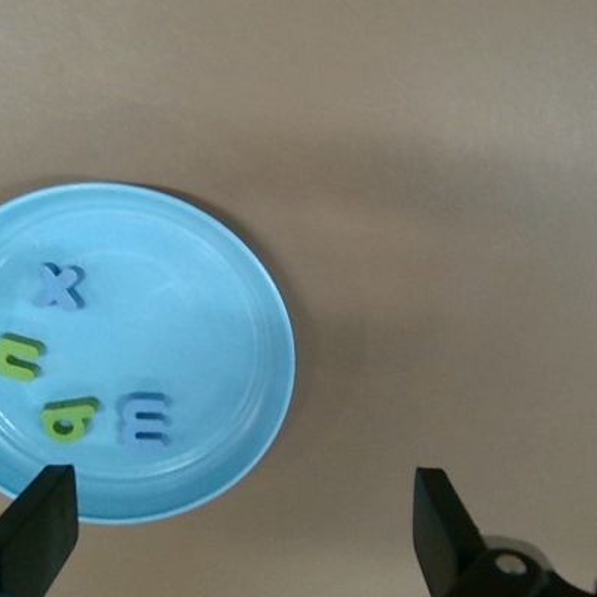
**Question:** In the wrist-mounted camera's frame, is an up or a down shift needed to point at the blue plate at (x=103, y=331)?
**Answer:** up

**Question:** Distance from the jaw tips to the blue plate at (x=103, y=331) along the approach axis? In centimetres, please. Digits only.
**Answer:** 16.4

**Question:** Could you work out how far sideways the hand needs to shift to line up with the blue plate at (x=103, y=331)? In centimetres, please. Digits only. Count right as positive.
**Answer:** -9.1

